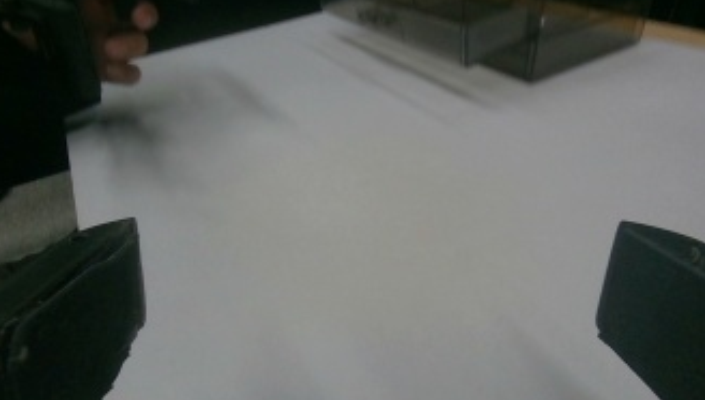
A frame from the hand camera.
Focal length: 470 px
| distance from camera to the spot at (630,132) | 32.5 centimeters |
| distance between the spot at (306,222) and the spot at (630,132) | 22.7 centimeters |
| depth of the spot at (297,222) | 27.2 centimeters |
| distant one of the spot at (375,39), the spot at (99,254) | The spot at (375,39) |
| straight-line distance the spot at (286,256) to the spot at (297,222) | 2.9 centimeters |
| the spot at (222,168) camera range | 32.6 centimeters |
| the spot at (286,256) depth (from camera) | 24.9 centimeters |
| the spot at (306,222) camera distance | 27.1 centimeters |
